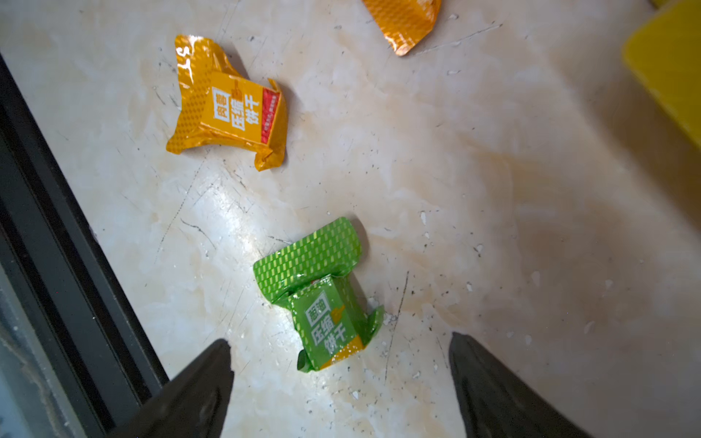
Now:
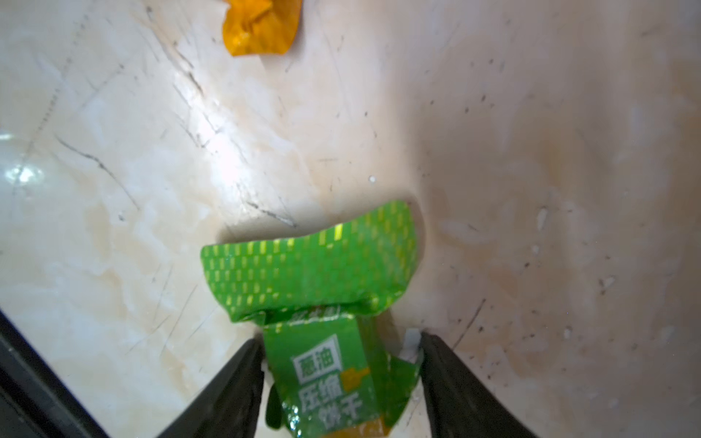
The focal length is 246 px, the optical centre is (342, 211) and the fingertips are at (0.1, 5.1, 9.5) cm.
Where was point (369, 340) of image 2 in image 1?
[342, 290]
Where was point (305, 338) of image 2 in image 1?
[309, 297]
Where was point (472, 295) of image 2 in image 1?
[400, 269]
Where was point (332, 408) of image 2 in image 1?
[330, 338]
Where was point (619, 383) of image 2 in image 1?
[523, 321]
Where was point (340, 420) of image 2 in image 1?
[336, 344]
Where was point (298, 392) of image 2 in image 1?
[311, 332]
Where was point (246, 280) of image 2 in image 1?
[277, 273]
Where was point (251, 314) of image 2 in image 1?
[281, 295]
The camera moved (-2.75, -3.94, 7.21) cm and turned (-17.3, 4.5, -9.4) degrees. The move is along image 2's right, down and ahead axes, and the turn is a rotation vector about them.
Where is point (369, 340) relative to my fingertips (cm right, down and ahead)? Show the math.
Same point in image 1: (342, 290)
Lens distortion: small
Corrected for the turn = (342, 290) rotated by (17.3, -4.5, 9.4) degrees = (317, 211)
Parallax in y = 211 - 340 = -129 px
Pixels from centre = 211 - 211 = 0 px
Depth = (focal length × move down - pixels from centre × move ahead) / parallax = (246 × (-3.94) - 0 × 7.21) / (-129) = (-969.24 - 0) / (-129) = -969.24 / (-129) = 7.5 cm
Right of the camera ≈ 0.8 cm
Down from the camera ≈ 3.7 cm
Offset = (right, down, depth) - fingertips = (0.8, 3.7, 7.5) - (0.1, 5.1, 9.5) = (0.7, -1.4, -2.0) cm
Between the fingers? no
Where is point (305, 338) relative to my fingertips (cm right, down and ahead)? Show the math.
Same point in image 1: (309, 297)
Lens distortion: small
Corrected for the turn = (309, 297) rotated by (17.3, -4.5, 9.4) degrees = (284, 213)
Parallax in y = 213 - 338 = -125 px
Pixels from centre = 213 - 211 = 2 px
Depth = (focal length × move down - pixels from centre × move ahead) / parallax = (246 × (-3.94) - 2 × 7.21) / (-125) = (-969.24 - 14.42) / (-125) = -983.66 / (-125) = 7.9 cm
Right of the camera ≈ -1.2 cm
Down from the camera ≈ 3.8 cm
Offset = (right, down, depth) - fingertips = (-1.2, 3.8, 7.9) - (0.1, 5.1, 9.5) = (-1.3, -1.3, -1.6) cm
Between the fingers? no
